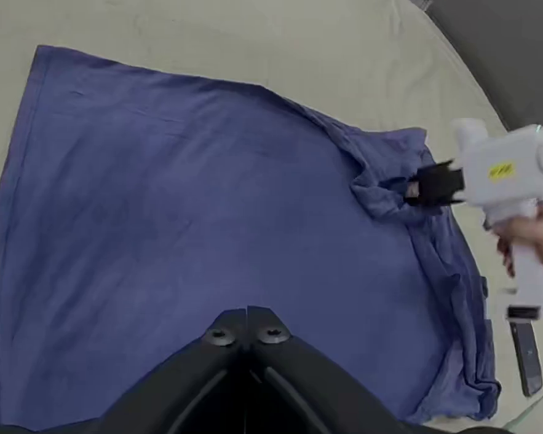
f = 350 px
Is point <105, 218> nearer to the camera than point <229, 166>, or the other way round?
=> point <105, 218>
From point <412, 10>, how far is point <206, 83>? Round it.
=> 47 in
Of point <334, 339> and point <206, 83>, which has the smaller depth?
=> point <334, 339>
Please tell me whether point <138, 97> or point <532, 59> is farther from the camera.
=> point <532, 59>
